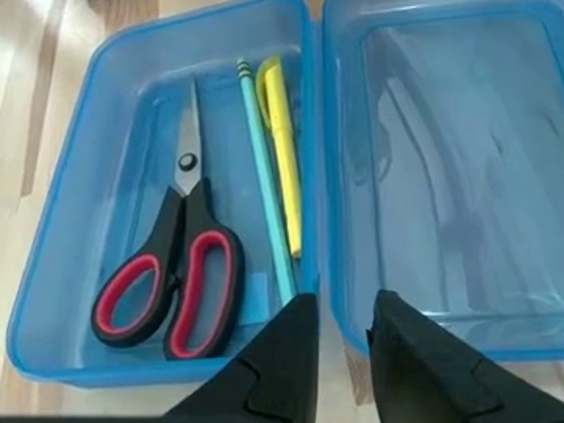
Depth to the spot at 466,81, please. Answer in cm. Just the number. 26.9
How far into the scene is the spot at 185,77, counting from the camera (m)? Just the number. 0.337
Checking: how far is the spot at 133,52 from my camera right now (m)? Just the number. 0.328
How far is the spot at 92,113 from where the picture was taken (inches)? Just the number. 12.0
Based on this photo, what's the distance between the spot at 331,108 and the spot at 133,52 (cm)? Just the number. 15.2
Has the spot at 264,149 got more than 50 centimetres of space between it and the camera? No.
